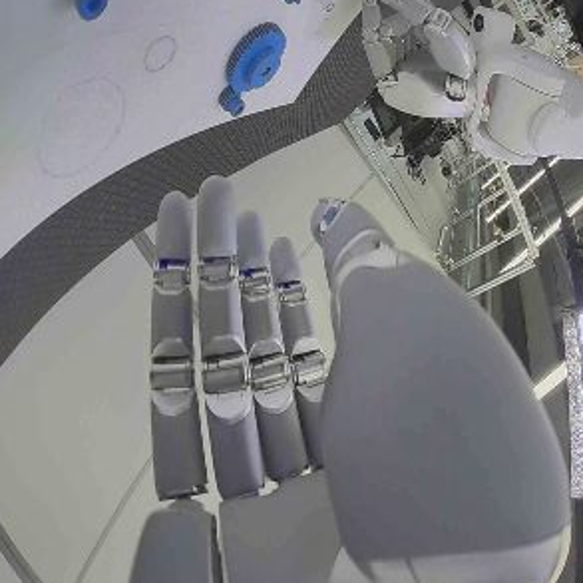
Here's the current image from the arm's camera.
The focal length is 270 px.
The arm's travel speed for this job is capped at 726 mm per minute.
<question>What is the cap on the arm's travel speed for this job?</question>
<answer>726 mm per minute</answer>
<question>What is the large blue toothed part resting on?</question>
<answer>A white tabletop</answer>
<question>Given pixel 140,426 and the gear seen at 255,54, return the one farther from the camera.</question>
<answer>pixel 140,426</answer>
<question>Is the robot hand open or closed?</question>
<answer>Open, fingers extended</answer>
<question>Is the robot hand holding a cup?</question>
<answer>No</answer>
<question>Tell me how far into the scene pixel 124,436 sits, measured from the camera. Measure in inches.</question>
<answer>35.9 inches</answer>
